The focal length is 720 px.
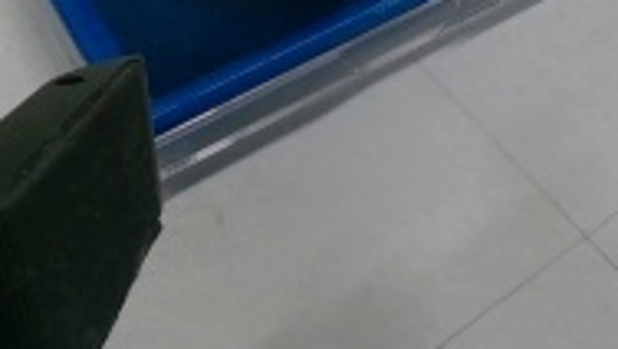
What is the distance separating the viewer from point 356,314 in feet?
0.466

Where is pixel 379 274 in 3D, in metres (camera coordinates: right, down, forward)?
(0.015, 0.021, 0.146)

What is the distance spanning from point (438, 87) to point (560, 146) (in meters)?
0.032

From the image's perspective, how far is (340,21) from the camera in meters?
0.161

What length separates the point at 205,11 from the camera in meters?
0.168

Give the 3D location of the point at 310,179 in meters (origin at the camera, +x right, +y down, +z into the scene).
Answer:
(0.001, 0.001, 0.159)

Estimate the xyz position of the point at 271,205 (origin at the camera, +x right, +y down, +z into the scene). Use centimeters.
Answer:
(-0.8, 0.7, 15.6)

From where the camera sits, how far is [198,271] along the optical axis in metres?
0.149

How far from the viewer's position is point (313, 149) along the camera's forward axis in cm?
16.3

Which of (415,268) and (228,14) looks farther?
(228,14)

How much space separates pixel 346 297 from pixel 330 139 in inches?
1.52

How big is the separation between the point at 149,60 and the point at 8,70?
0.042 m

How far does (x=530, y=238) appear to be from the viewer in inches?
5.80

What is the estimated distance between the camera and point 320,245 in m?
0.150

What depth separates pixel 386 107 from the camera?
168mm

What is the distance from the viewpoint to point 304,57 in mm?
159

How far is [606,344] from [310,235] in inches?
2.50

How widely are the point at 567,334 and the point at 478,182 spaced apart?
3.8cm

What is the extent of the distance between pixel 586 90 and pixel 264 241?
0.085 metres
